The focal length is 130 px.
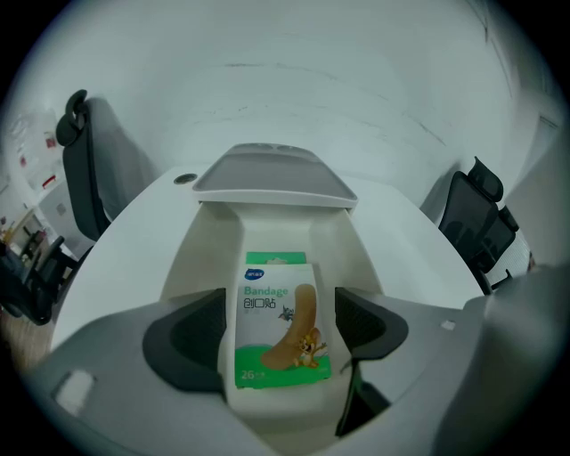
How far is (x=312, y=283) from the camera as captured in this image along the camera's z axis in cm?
12.3

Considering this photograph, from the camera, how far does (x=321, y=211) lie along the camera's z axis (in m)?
0.18

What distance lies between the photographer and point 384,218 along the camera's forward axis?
292 mm

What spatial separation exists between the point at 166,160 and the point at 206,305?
1.873ft

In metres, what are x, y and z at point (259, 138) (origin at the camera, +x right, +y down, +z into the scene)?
(-0.081, -0.275, 0.377)

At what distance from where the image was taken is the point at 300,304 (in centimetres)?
10.7

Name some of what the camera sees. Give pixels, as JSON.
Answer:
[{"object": "open white box", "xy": [212, 261]}]

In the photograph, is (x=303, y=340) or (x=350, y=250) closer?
(x=303, y=340)

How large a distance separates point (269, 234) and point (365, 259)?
130 mm

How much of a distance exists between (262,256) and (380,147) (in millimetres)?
578

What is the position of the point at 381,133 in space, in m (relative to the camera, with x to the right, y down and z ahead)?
(0.355, -0.340, 0.372)

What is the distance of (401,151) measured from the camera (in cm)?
41.9

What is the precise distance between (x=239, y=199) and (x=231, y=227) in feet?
0.19

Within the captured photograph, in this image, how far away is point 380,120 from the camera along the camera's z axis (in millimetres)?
342

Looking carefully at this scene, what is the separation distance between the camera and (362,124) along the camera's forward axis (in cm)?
35.6

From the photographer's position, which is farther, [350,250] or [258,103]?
[258,103]

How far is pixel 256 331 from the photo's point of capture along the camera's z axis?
0.09 meters

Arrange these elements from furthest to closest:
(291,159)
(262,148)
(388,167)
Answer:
(388,167), (262,148), (291,159)
